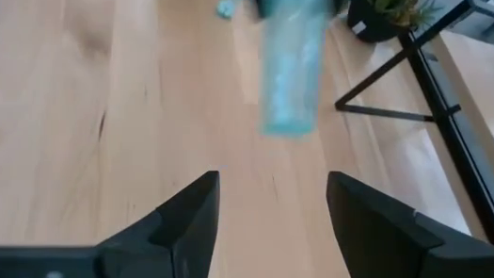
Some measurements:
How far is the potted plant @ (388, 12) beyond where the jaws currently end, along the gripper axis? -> 377mm
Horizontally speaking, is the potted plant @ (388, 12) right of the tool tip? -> yep
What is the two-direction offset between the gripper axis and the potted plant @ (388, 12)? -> right: 201mm and up: 69mm
